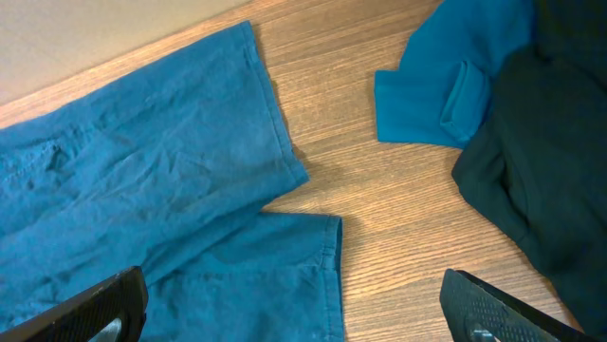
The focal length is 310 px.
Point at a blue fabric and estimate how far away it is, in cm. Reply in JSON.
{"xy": [432, 95], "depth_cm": 30.3}
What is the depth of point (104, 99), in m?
0.41
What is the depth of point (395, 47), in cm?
34.0
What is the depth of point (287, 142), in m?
0.33
